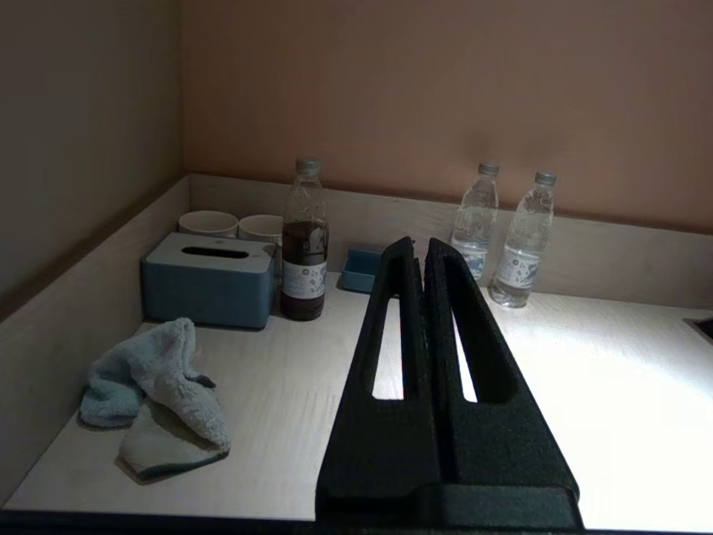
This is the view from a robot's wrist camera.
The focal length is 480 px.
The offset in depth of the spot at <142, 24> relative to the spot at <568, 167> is -0.226 m.
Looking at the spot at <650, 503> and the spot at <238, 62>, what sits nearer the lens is the spot at <650, 503>.
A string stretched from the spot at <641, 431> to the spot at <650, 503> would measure 0.116 m.
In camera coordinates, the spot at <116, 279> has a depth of 0.557 m.
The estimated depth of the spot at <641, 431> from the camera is 0.560 m.
